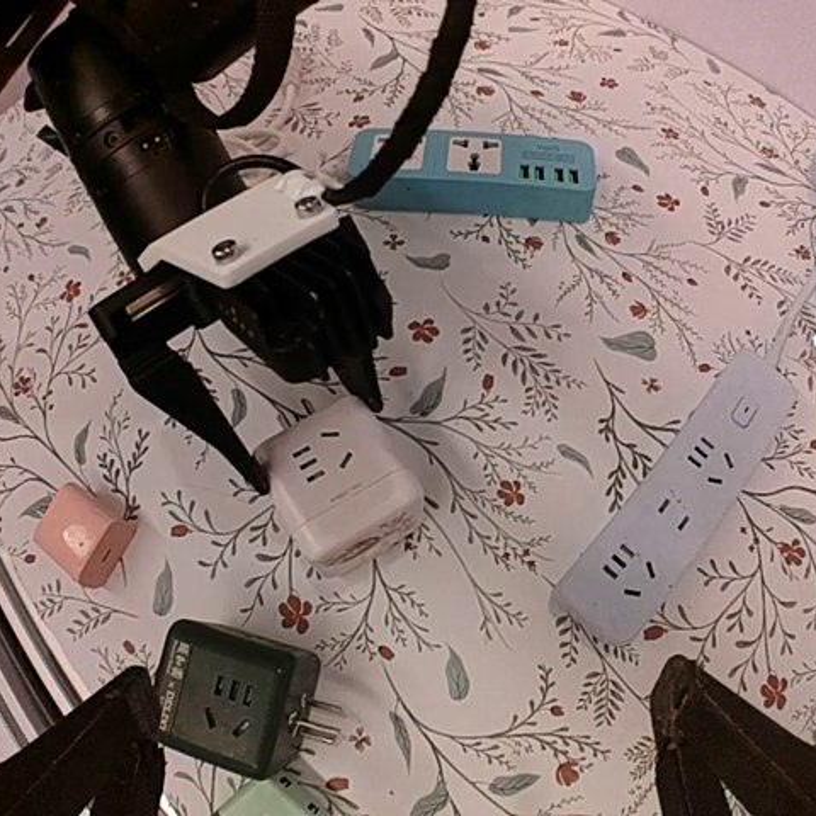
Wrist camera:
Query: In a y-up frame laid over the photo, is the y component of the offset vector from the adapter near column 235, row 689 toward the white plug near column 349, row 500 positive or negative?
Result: positive
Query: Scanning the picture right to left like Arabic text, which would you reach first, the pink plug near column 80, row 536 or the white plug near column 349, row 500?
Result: the white plug
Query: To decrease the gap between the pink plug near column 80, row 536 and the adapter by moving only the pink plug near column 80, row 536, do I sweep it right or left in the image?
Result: right
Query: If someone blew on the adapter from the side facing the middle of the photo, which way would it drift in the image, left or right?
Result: left
